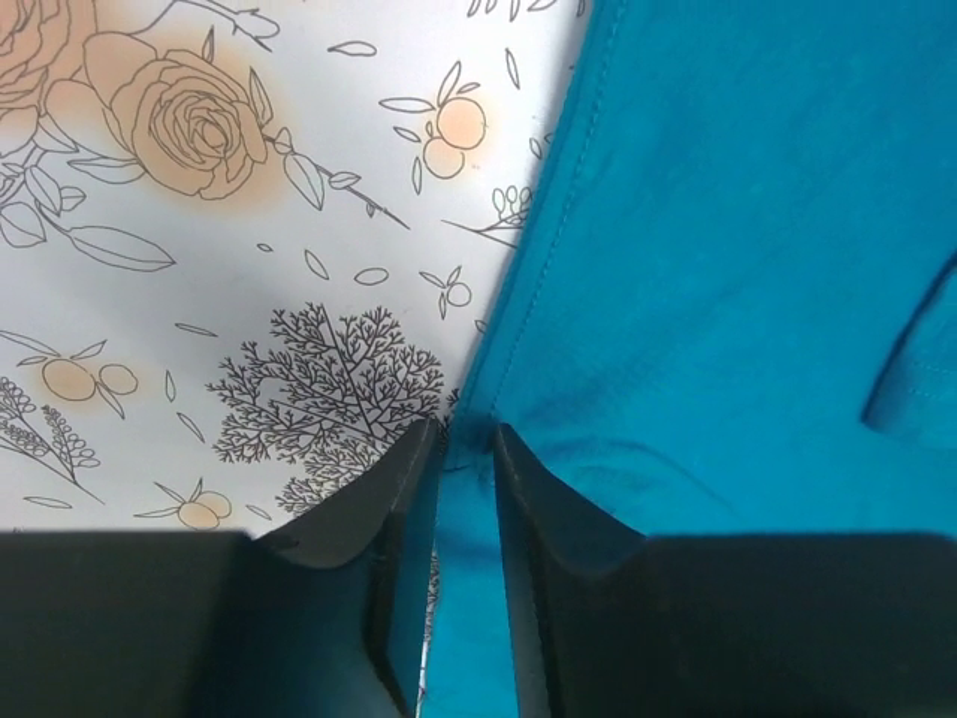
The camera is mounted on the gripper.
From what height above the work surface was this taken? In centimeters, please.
12.6
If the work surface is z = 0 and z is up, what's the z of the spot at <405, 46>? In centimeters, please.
0.0
